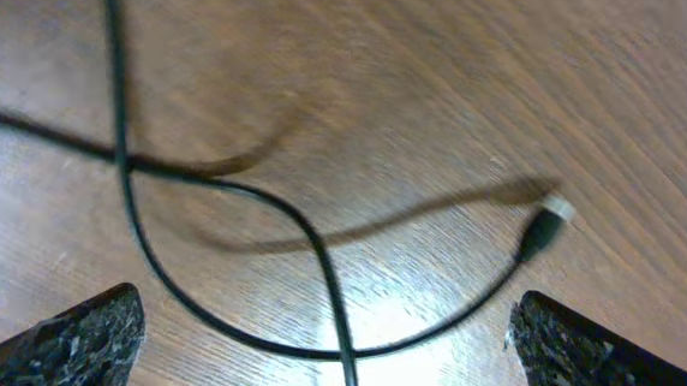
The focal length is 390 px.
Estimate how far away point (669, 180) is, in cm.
14.7
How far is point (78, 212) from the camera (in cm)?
12.8
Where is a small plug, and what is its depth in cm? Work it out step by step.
Location: (556, 212)
Edges: (522, 262), (564, 199)
Span in the image = sqrt((564 - 522)^2 + (262 - 199)^2) = 76 px
Actual span: about 2.8 cm
Distance from the camera = focal length * actual span / span in the image = 390 * 2.8 / 76 = 14.4 cm
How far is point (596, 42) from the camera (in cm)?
12.6
